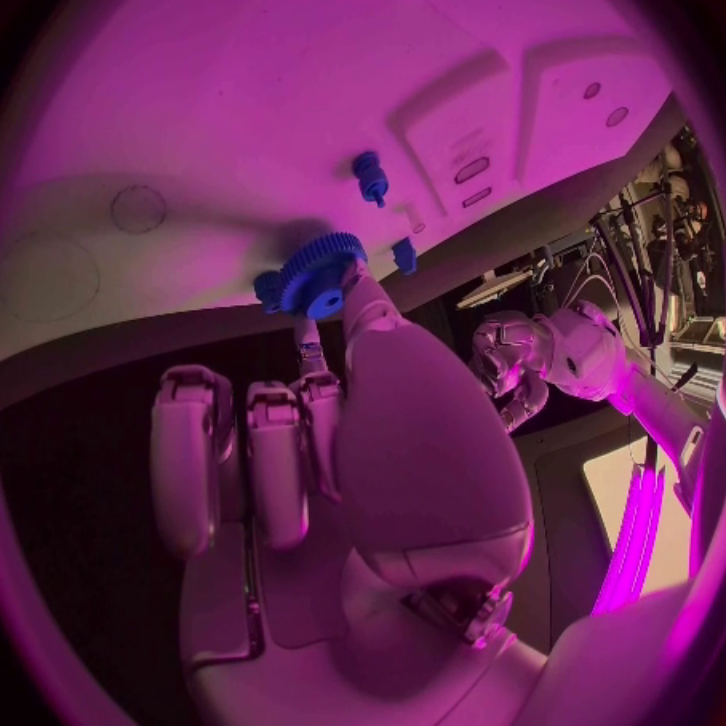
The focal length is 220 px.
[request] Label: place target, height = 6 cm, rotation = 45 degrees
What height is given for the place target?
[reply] 6 cm
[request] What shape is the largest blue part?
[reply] It is round like a wheel, with teeth around its rim.
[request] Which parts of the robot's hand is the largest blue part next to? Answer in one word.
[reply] Fingers
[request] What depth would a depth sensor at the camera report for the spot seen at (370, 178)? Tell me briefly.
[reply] Close to 9 centimetres.
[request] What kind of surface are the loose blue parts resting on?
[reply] A pale, smooth surface under pink-purple light
